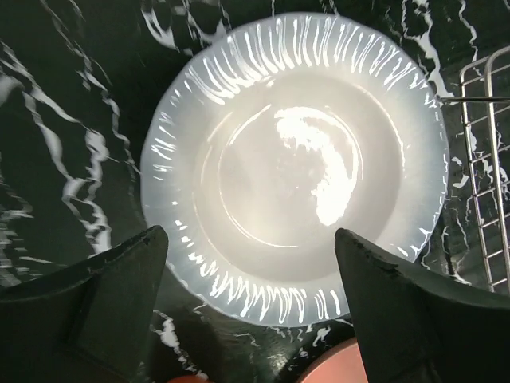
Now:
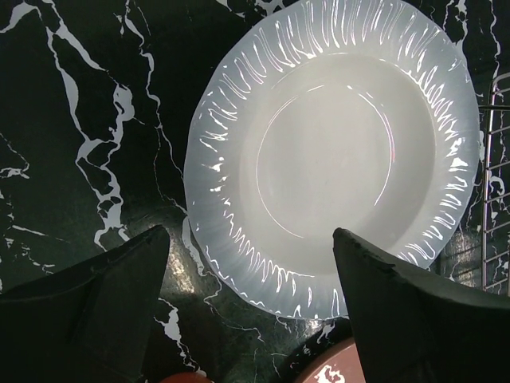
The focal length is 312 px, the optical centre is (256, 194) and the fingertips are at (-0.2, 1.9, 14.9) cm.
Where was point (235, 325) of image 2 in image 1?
[227, 331]
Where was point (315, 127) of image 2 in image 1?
[276, 144]
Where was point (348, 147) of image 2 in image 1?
[313, 160]
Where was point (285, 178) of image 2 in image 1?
[250, 194]
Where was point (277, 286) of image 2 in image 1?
[250, 297]
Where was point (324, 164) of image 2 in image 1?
[290, 178]
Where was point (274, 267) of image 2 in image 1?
[245, 280]
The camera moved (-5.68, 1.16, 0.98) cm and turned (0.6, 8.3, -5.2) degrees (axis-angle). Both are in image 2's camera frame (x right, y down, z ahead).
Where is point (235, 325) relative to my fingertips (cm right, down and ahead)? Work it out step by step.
In image 1: (227, 331)
Lens distortion: small
With the camera's turn undone = (227, 331) rotated by (-0.6, -8.3, 5.2) degrees = (167, 333)
Disparity in x = 167 - 235 = -68 px
Pixels from centre = 167 - 256 = -89 px
Depth = (focal length * move right - pixels from centre * move ahead) / disparity = (312 * (-5.68) - (-89) * 0.98) / (-68) = (-1772.16 - (-87.22)) / (-68) = -1684.94 / (-68) = 24.8 cm
Right of the camera = (x - centre x) * depth / focal length = (235 - 256) * 24.8 / 312 = -1.7 cm
Down from the camera = (y - centre y) * depth / focal length = (325 - 194) * 24.8 / 312 = 10.4 cm
From the fingertips = (right, down, depth) - fingertips = (-1.7, 10.4, 24.8) - (-0.2, 1.9, 14.9) = (-1.5, 8.5, 9.9) cm
Is that point where the fingertips would close? no
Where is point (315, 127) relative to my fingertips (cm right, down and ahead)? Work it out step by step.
In image 1: (276, 144)
Lens distortion: small
With the camera's turn undone = (276, 144) rotated by (-0.6, -8.3, 5.2) degrees = (235, 147)
Disparity in x = 235 - 315 = -80 px
Pixels from centre = 235 - 256 = -21 px
Depth = (focal length * move right - pixels from centre * move ahead) / disparity = (312 * (-5.68) - (-21) * 0.98) / (-80) = (-1772.16 - (-20.58)) / (-80) = -1751.58 / (-80) = 21.9 cm
Right of the camera = (x - centre x) * depth / focal length = (315 - 256) * 21.9 / 312 = 4.1 cm
Down from the camera = (y - centre y) * depth / focal length = (127 - 194) * 21.9 / 312 = -4.7 cm
From the fingertips = (right, down, depth) - fingertips = (4.1, -4.7, 21.9) - (-0.2, 1.9, 14.9) = (4.3, -6.6, 7.0) cm
Is that point where the fingertips would close? no
